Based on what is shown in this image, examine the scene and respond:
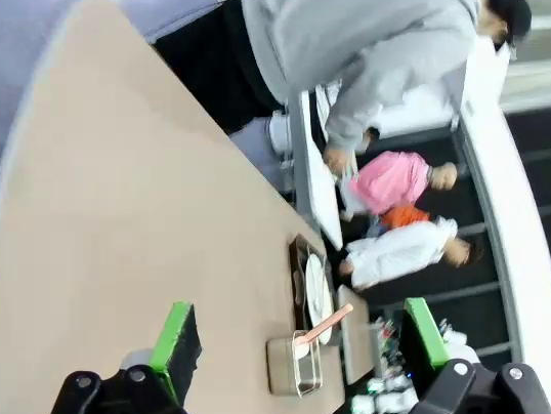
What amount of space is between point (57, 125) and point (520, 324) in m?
4.46

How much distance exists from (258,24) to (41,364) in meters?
0.89

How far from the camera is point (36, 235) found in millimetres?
256

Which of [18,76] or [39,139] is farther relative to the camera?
[18,76]

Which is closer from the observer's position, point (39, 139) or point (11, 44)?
point (39, 139)

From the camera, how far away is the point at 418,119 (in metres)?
4.26

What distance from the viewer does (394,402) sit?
183.2 centimetres

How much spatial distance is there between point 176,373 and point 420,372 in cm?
7.8

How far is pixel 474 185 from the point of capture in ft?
13.66

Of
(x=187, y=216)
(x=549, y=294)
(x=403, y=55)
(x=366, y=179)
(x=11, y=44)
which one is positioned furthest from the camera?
(x=549, y=294)

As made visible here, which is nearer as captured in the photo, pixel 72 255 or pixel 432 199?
pixel 72 255

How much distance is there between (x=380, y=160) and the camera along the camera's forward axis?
102.18 inches

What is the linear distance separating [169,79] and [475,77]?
4286mm

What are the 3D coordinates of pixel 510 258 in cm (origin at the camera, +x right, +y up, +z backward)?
(269.2, -60.3, -365.6)

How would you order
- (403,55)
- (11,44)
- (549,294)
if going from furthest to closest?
(549,294)
(11,44)
(403,55)

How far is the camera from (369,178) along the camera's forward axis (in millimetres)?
2601

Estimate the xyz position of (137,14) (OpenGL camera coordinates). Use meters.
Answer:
(-0.808, 1.101, -1.853)

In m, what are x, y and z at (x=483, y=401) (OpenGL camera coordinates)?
(0.058, -0.055, -0.083)

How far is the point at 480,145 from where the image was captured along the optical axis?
418.0 cm

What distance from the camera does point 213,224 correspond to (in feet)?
1.85

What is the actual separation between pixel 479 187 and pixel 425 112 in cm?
114.3

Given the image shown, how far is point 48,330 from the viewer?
9.70 inches

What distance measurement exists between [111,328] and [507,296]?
435.3 cm
